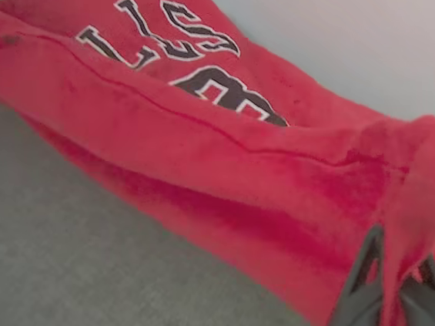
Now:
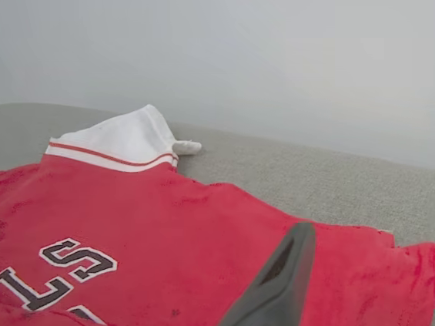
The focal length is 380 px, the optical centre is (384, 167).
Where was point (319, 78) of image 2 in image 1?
out of view
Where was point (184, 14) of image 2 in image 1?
out of view
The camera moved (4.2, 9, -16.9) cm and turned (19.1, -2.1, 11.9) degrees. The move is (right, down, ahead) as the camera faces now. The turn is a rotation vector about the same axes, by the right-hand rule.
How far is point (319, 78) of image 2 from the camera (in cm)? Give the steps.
Match in image 1: out of view, so can't triangulate
Depth ≈ 50.9 cm
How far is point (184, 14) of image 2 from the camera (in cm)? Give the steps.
Match in image 1: out of view, so can't triangulate
Depth ≈ 49.6 cm
